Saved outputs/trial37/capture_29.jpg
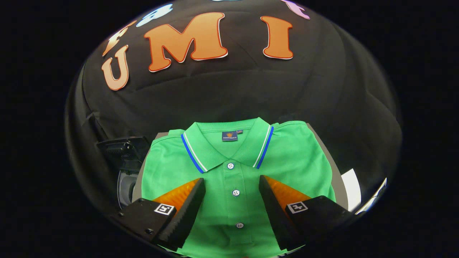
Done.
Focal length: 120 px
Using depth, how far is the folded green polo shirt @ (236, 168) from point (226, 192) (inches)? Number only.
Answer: 1.7
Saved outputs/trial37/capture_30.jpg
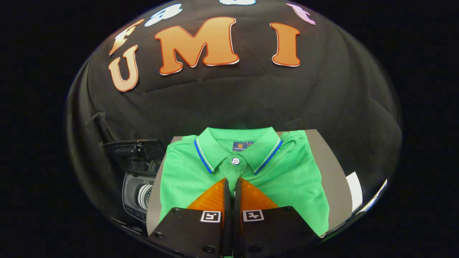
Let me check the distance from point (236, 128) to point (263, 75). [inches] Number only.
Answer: 14.8
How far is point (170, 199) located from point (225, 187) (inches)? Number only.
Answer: 3.9
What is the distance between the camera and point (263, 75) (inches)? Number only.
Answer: 18.2
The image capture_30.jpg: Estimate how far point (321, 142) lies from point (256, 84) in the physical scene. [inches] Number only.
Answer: 16.3
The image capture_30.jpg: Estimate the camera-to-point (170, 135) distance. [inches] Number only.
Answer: 27.5
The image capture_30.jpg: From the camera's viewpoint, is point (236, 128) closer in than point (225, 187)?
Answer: no
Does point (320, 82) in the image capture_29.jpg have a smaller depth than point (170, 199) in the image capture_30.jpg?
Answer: no
